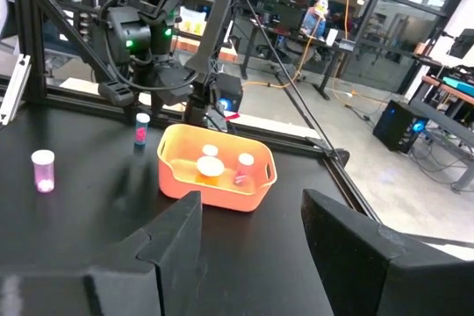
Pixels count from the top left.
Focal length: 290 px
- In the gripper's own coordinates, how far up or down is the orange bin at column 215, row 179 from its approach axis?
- 15.0cm down.
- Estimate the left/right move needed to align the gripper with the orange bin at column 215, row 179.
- 3.8cm left.
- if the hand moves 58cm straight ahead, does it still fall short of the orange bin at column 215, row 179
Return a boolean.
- False
